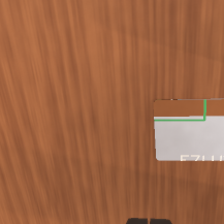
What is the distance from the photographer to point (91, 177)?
323 millimetres

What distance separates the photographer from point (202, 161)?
0.299 m

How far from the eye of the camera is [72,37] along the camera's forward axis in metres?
0.255

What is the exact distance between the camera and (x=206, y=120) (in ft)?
0.908

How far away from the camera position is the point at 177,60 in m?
0.255

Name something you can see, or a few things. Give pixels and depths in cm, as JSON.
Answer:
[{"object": "card", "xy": [218, 129], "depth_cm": 28.0}]

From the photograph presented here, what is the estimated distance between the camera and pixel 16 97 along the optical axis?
287 mm
